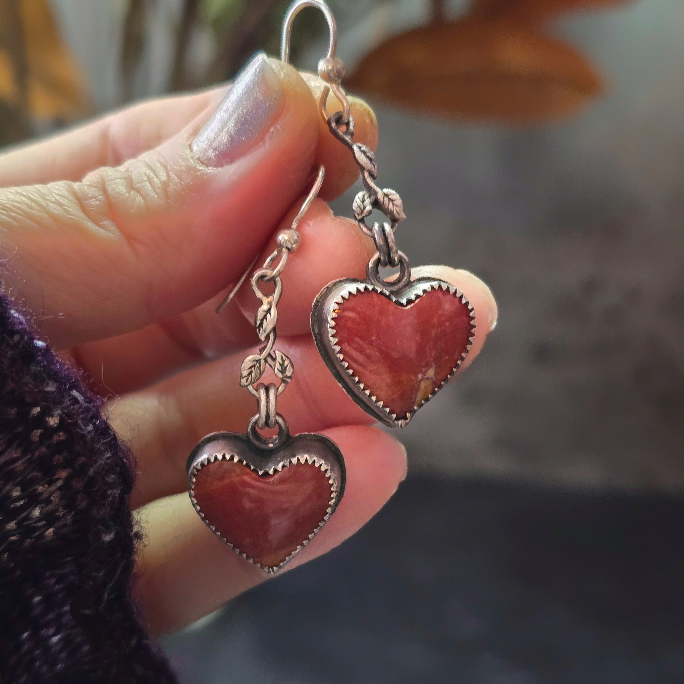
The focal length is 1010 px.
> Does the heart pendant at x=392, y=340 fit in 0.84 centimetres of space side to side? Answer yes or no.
No
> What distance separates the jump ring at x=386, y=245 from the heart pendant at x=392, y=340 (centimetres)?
1.4
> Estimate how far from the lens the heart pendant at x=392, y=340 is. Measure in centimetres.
13.2
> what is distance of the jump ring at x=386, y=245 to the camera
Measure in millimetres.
136
